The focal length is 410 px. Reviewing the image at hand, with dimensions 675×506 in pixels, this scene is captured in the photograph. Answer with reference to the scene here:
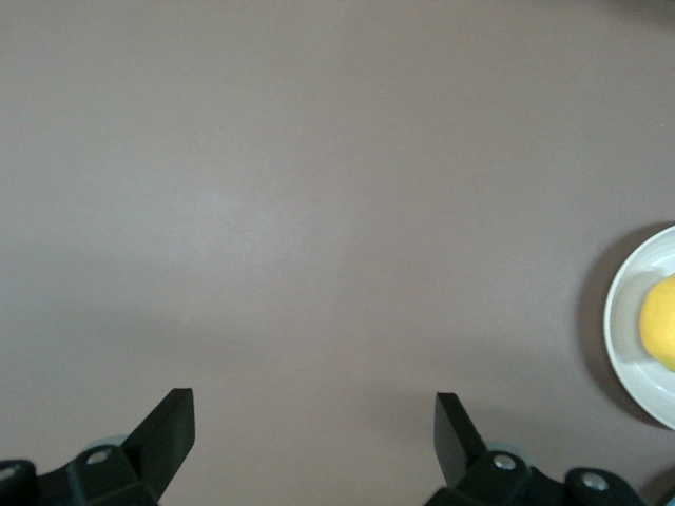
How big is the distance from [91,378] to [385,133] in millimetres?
393

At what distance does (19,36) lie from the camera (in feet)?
1.465

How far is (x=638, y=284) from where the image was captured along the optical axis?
38.0 centimetres

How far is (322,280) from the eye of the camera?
41.0 cm

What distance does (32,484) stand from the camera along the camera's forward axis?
4.06 inches

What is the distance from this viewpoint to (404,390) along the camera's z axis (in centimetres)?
39.8

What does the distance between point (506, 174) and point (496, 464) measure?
1.162ft

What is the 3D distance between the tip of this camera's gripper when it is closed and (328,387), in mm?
247

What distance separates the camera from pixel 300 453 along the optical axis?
400 millimetres

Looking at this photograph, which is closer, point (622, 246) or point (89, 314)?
point (622, 246)

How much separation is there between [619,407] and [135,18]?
0.636m

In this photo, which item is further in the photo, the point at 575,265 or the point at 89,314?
the point at 89,314

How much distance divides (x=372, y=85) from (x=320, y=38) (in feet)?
0.251

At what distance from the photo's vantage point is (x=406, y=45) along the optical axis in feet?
1.380

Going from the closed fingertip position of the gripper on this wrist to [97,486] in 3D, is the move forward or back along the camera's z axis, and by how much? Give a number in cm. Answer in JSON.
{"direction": "back", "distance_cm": 6.6}

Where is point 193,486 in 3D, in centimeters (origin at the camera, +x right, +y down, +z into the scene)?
(-14.7, 22.8, 40.3)

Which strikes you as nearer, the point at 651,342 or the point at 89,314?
the point at 651,342

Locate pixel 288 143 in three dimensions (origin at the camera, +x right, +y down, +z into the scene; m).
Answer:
(-0.054, -0.117, 0.421)

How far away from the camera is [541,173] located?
404mm

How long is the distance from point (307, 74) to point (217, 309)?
0.260 metres

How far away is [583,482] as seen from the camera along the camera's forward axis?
95 millimetres

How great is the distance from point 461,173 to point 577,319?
0.595 feet

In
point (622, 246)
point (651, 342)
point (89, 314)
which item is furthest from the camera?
point (89, 314)

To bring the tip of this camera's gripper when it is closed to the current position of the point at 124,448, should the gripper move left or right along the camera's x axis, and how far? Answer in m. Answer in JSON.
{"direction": "left", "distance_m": 0.052}

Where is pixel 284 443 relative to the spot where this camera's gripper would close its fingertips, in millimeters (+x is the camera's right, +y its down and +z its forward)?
(-45, 121, 237)

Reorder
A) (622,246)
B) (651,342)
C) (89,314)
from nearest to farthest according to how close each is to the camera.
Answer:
(651,342) < (622,246) < (89,314)

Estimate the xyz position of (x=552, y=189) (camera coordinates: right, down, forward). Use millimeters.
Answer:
(209, -68, 402)
